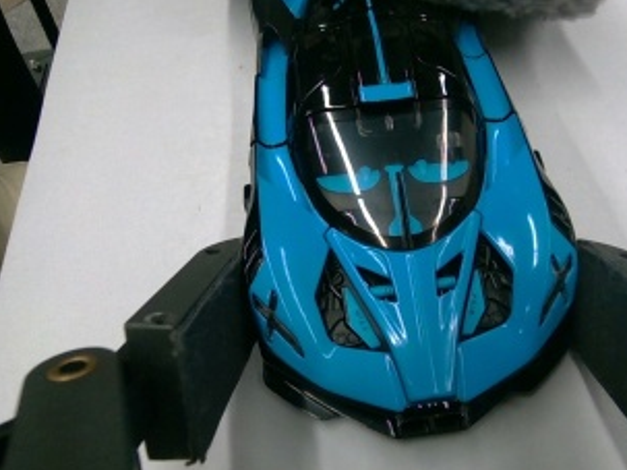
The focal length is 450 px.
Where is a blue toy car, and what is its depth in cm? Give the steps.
Location: (408, 239)
Opposite edges: (246, 205), (567, 215)
Apparent span = √((567 - 246)² + (215 - 205)²) = 321 px
True span ≈ 6.2 cm
Distance from the camera = focal length × true span / apparent span = 450 × 6.2 / 321 = 8.7 cm
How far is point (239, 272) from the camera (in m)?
0.082
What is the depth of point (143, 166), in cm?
13.7
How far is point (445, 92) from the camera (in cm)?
9.2
